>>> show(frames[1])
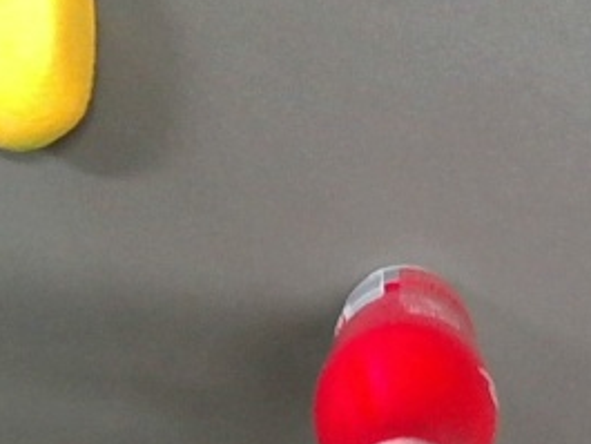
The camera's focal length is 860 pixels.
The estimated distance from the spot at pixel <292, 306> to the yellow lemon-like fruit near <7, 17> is 0.138 m.
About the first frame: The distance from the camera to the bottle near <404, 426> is 0.190 m.
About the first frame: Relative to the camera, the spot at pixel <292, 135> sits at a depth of 0.331 m.
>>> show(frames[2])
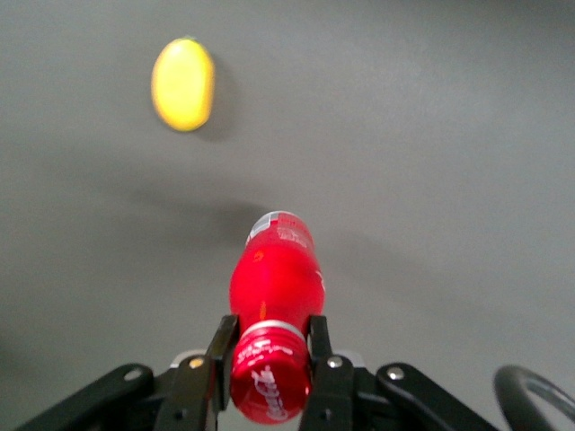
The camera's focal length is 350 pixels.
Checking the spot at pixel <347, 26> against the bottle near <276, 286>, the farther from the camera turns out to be the spot at pixel <347, 26>.
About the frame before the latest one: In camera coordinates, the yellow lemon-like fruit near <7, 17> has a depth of 0.295 m.
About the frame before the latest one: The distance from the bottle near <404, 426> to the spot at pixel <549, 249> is 0.157 m.
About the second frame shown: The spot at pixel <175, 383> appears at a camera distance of 0.099 m.
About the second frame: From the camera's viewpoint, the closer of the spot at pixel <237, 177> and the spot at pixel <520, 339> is the spot at pixel <237, 177>.
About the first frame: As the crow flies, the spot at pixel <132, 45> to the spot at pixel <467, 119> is 0.126 m.
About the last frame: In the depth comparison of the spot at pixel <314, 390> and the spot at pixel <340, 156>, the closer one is the spot at pixel <314, 390>.
